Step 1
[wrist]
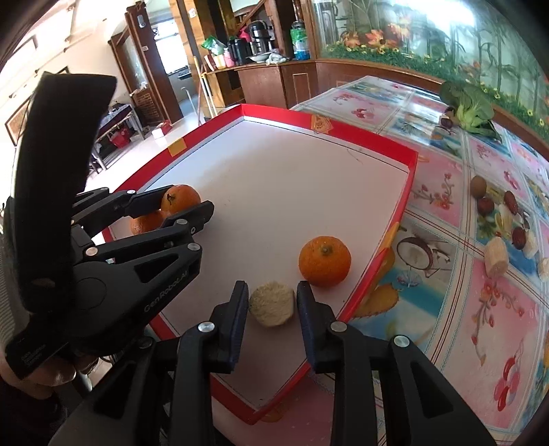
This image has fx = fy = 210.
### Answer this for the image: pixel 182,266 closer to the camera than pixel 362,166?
Yep

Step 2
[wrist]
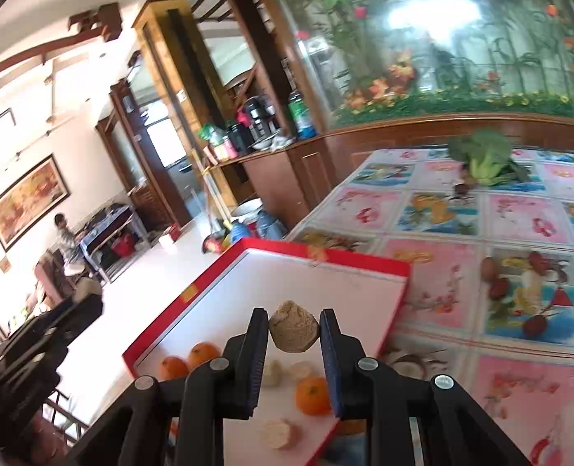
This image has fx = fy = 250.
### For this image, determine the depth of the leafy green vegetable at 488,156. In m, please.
I'd say 0.305m.

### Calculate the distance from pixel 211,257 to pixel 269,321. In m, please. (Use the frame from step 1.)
Somewhere around 0.070m.

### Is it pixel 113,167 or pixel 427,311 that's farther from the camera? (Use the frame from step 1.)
pixel 113,167

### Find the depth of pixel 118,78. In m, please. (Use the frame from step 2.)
Somewhere near 2.379m.

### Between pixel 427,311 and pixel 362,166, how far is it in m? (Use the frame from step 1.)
Looks like 0.149m.

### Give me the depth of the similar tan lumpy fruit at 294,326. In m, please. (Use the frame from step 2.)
About 0.110m from the camera.

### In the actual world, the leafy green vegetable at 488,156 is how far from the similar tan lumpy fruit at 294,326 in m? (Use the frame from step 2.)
Somewhere around 0.416m.

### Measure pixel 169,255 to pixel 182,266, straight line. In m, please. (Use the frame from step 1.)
Looks like 0.009m.

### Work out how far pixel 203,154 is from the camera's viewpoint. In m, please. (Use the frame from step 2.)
1.951m, roughly.

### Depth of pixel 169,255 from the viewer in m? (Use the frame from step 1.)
Pixel 169,255 sits about 0.090m away.

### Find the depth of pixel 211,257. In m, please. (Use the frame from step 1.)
Roughly 0.153m from the viewpoint.

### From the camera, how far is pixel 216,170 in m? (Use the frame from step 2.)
About 1.983m from the camera.

